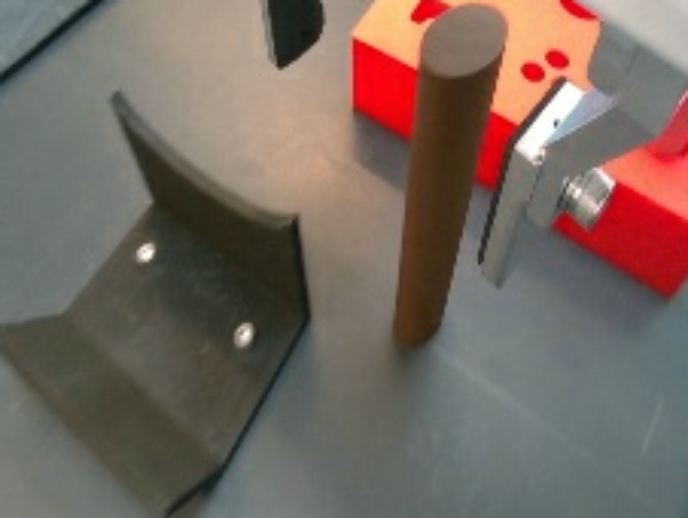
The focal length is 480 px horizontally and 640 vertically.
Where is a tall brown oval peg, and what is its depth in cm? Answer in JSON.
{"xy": [461, 53], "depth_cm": 15.2}
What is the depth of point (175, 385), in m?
0.250
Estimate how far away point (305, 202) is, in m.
0.313
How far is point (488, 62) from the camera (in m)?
0.150
